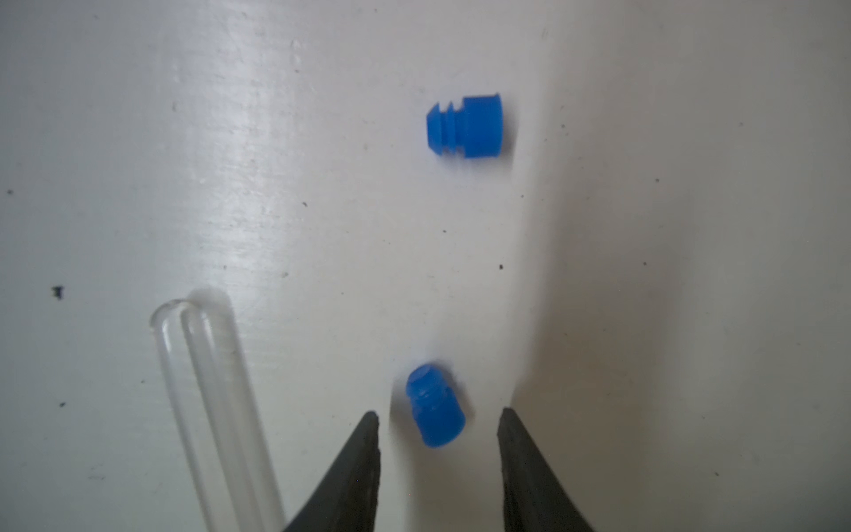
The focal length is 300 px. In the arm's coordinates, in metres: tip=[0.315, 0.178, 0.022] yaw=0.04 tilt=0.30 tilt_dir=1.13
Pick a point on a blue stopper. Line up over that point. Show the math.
Blue stopper: at (435, 408)
Where the gripper would land: (431, 416)
Gap right in the image ≈ 0.001 m
Gap up in the image ≈ 0.002 m
Image right, in the arm's axes = (cos(yaw), sin(yaw)) = (cos(0.04), sin(0.04)) = (0.999, 0.040)
Image up, in the arm's axes = (-sin(yaw), cos(yaw)) = (-0.040, 0.999)
Move = gap right × image right + gap up × image up = 0.001 × (0.999, 0.040) + 0.002 × (-0.040, 0.999) = (0.001, 0.002) m
Target = tip + move = (0.315, 0.178) + (0.001, 0.002) = (0.316, 0.180) m
Distance to move = √(0.001² + 0.002²) = 0.002 m
Lined up before moving (within 0.02 m)? 0.002 < 0.02, so yes
